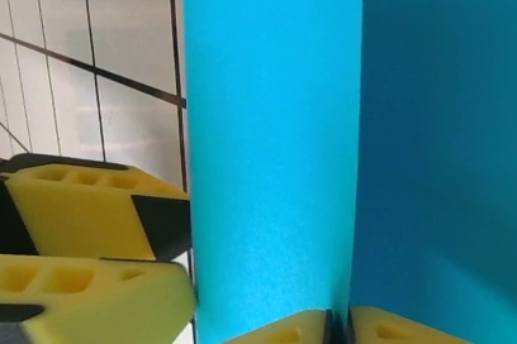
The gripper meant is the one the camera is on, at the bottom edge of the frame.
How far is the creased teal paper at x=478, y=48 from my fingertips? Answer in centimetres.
about 5.8cm
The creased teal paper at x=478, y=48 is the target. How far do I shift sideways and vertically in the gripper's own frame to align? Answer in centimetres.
right by 2.5cm / up by 4.9cm
